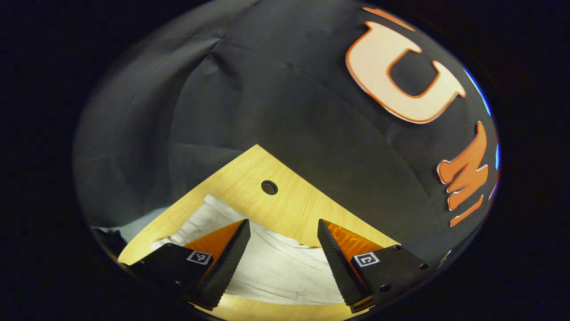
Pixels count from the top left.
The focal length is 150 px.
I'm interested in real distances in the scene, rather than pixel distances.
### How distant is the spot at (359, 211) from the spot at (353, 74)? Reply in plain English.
A straight line from the spot at (353, 74) to the spot at (359, 211) would be 21.6 inches long.

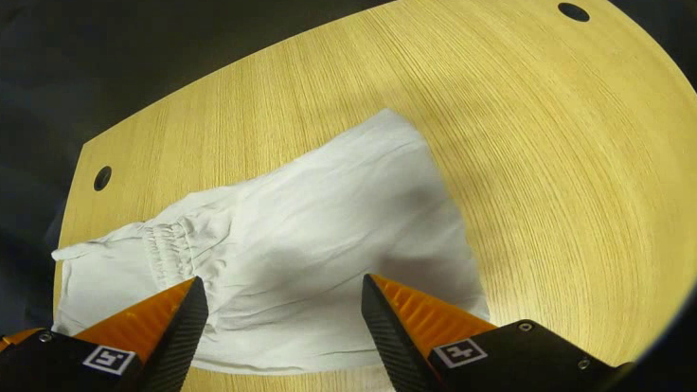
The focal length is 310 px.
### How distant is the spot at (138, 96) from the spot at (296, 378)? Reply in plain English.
A straight line from the spot at (296, 378) to the spot at (138, 96) would be 20.8 inches long.

